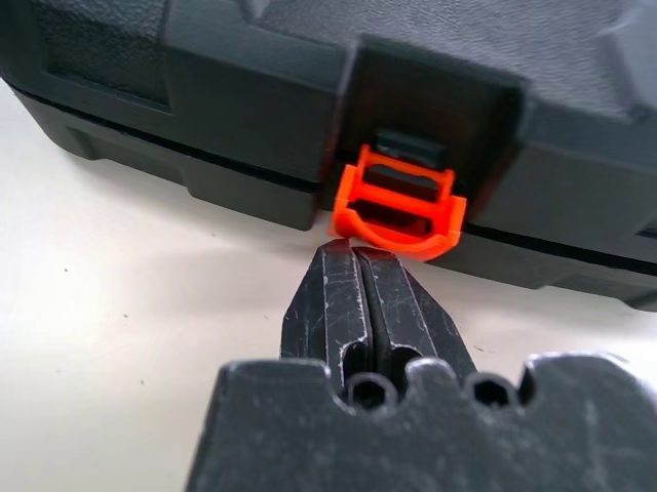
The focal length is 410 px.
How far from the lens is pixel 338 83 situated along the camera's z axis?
2.90 inches

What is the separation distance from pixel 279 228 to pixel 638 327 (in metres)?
0.116

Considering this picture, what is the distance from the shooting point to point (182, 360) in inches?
4.10

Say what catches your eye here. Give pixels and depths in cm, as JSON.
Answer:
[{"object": "orange latch", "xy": [399, 201], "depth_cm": 8.9}]

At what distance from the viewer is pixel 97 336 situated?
0.340ft

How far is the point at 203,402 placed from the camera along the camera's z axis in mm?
100

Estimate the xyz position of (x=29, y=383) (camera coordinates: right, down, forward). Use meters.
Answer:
(-0.071, 0.034, 0.096)

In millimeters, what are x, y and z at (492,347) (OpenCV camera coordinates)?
(47, 30, 113)

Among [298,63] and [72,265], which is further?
[72,265]

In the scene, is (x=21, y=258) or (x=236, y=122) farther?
(x=21, y=258)

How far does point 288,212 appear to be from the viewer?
0.116m

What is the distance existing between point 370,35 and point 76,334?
0.327 ft

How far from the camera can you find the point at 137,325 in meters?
0.107

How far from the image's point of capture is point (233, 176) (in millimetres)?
105

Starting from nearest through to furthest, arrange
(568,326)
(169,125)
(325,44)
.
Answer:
(325,44) → (169,125) → (568,326)

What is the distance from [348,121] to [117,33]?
4.8cm

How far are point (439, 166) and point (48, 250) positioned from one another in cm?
10.7

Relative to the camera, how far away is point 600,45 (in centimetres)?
7.9
